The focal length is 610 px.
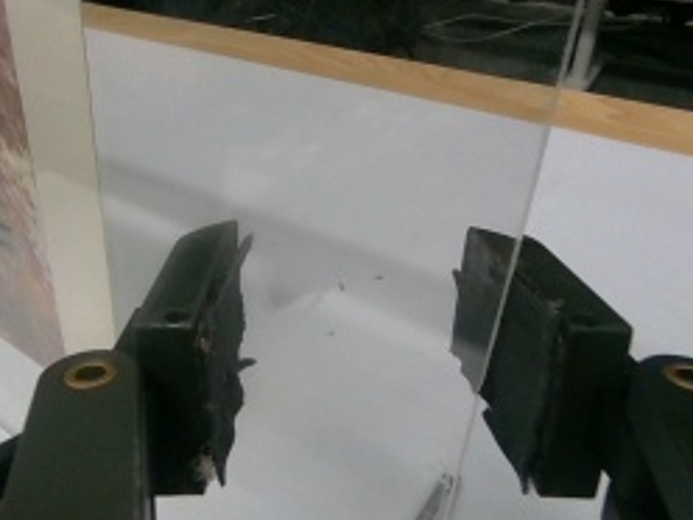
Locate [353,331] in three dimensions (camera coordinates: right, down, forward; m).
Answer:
(0.001, 0.010, 0.090)

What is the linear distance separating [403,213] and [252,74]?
0.03 metres

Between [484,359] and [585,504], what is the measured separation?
14.6cm

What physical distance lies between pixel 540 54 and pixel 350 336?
0.151 ft

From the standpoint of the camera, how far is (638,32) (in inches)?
74.63

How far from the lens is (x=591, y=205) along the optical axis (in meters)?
0.32

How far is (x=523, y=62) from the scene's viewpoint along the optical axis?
0.07 meters

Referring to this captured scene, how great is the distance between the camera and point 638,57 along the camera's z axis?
5.999 feet

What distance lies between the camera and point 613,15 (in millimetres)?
1910

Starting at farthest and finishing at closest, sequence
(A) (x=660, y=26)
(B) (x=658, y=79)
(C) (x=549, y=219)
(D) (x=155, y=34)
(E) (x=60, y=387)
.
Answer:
(A) (x=660, y=26) > (B) (x=658, y=79) > (C) (x=549, y=219) > (D) (x=155, y=34) > (E) (x=60, y=387)

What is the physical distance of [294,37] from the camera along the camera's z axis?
0.08m

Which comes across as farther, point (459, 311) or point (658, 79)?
point (658, 79)

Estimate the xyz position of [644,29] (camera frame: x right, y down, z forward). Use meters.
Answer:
(0.899, -0.702, 1.905)

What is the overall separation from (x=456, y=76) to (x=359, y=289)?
0.03 metres

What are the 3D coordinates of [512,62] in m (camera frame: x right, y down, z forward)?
(0.017, -0.021, 0.065)

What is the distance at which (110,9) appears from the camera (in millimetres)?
87

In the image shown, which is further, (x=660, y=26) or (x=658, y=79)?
(x=660, y=26)

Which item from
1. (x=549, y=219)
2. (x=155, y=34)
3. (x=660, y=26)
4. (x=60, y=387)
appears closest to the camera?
(x=60, y=387)

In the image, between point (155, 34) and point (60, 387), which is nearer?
point (60, 387)

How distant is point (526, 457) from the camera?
82mm

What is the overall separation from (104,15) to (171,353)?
5.3 centimetres

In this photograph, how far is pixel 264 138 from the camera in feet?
0.28

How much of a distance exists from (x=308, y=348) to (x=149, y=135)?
0.137 feet
